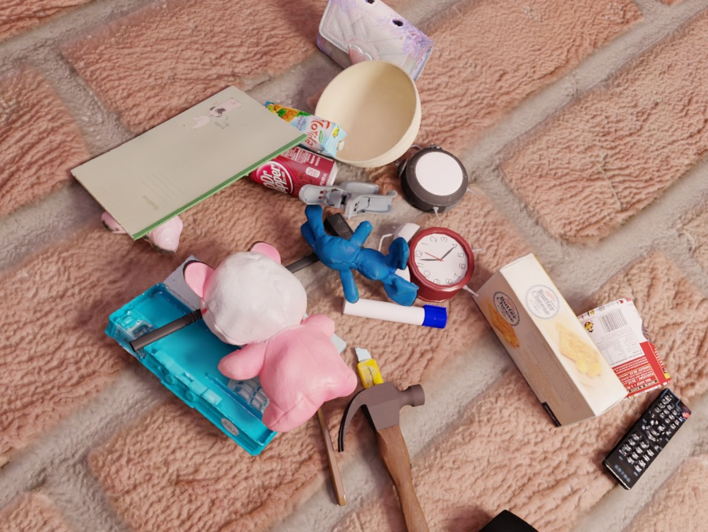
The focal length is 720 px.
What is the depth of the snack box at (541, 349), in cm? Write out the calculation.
Opposite edges: (500, 269), (599, 416)
Real span ≈ 22.3 cm
Span in pixels = √((599 − 500)² + (416 − 269)²) = 177 px
Depth = focal length × real span ÷ span in pixels = 720 × 22.3 ÷ 177 = 90.7 cm
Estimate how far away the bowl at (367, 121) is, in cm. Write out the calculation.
Opposite edges: (369, 60), (369, 168)
Real span ≈ 14.7 cm
Span in pixels = 168 − 60 = 108 px
Depth = focal length × real span ÷ span in pixels = 720 × 14.7 ÷ 108 = 98.0 cm
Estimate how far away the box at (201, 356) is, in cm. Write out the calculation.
Opposite edges: (147, 289), (265, 449)
Real span ≈ 23.5 cm
Span in pixels = √((265 − 147)² + (449 − 289)²) = 199 px
Depth = focal length × real span ÷ span in pixels = 720 × 23.5 ÷ 199 = 85.0 cm
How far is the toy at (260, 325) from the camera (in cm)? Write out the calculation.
Opposite edges: (237, 252), (307, 420)
Real span ≈ 20.2 cm
Span in pixels = √((307 − 237)² + (420 − 252)²) = 182 px
Depth = focal length × real span ÷ span in pixels = 720 × 20.2 ÷ 182 = 79.9 cm
